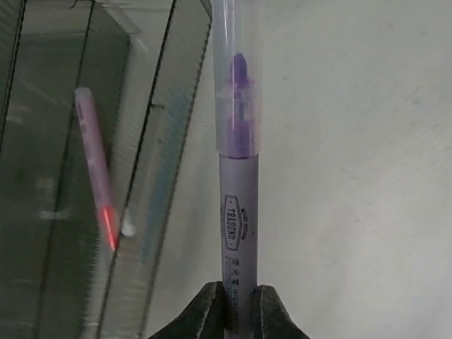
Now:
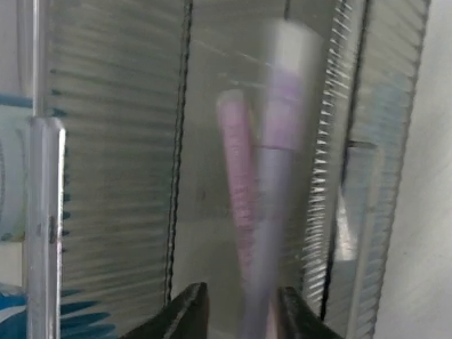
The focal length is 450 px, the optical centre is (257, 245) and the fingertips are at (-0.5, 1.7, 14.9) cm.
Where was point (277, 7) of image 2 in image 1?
[77, 48]
